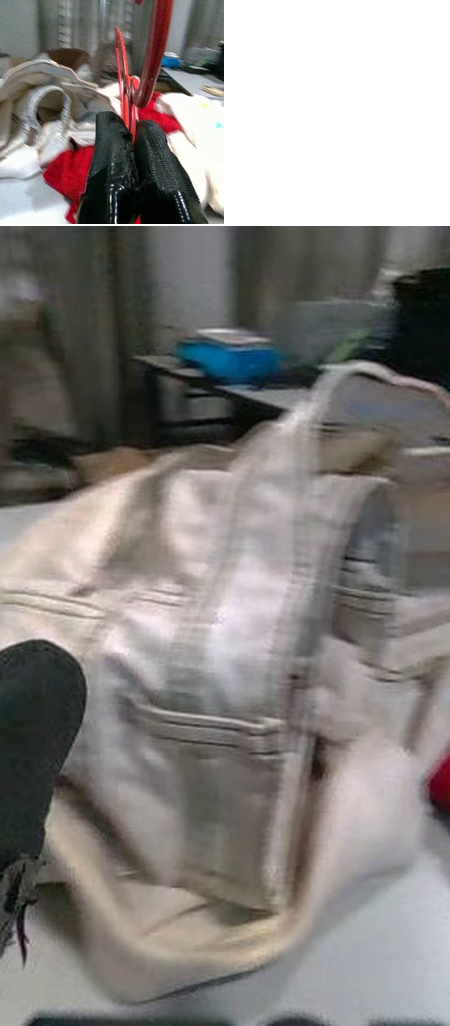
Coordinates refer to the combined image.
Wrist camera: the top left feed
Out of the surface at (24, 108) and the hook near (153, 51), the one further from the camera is the surface at (24, 108).
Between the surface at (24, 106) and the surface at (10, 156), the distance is 4.0 inches.
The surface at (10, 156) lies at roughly 12.5 inches from the camera.
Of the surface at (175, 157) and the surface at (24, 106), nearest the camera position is the surface at (175, 157).
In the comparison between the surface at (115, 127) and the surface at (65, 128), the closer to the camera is the surface at (115, 127).
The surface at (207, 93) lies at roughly 35.3 inches from the camera.
